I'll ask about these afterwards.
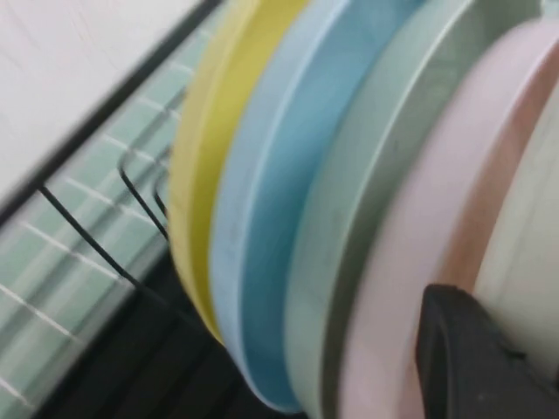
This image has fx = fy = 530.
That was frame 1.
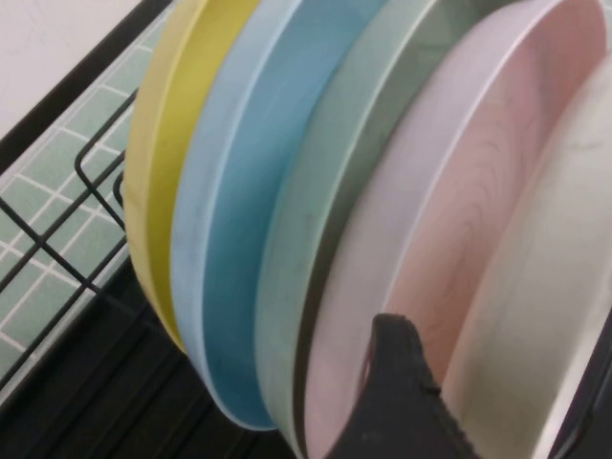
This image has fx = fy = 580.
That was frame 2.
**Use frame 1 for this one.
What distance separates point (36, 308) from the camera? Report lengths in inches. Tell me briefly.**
The camera sees point (36, 308) at a depth of 16.8 inches.

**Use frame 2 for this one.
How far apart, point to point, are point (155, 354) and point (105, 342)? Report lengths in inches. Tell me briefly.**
The real-world distance between point (155, 354) and point (105, 342) is approximately 1.4 inches.

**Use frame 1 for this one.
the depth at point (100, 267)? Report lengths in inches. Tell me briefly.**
Relative to the camera, point (100, 267) sits at a depth of 16.9 inches.

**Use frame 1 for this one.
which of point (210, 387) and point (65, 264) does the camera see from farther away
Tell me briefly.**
Seen from the camera, of point (210, 387) and point (65, 264) the further one is point (65, 264).

